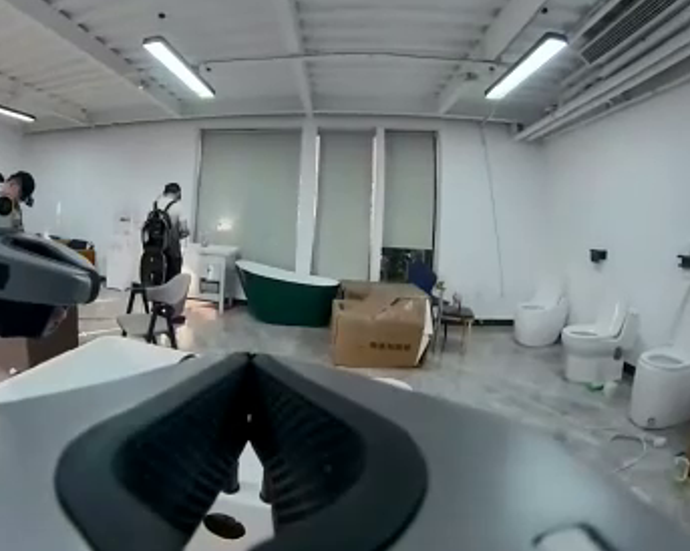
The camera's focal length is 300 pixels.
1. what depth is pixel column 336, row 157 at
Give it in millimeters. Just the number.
4082
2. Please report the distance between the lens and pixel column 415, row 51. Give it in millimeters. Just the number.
2525
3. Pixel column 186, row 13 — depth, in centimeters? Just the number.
160.2
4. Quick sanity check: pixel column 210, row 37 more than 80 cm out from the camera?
Yes
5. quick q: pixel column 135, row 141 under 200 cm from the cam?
No
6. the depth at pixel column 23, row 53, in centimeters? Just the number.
141.3
